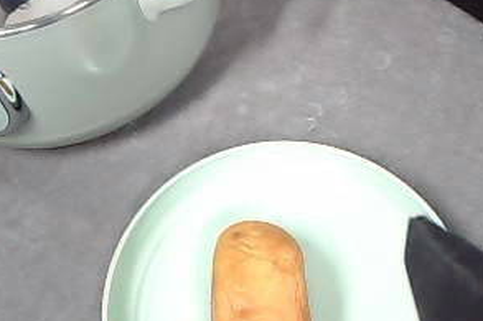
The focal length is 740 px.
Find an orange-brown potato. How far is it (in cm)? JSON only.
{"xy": [261, 318], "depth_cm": 37.6}
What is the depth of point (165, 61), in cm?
48.8
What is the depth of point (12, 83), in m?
0.449
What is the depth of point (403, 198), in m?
0.436
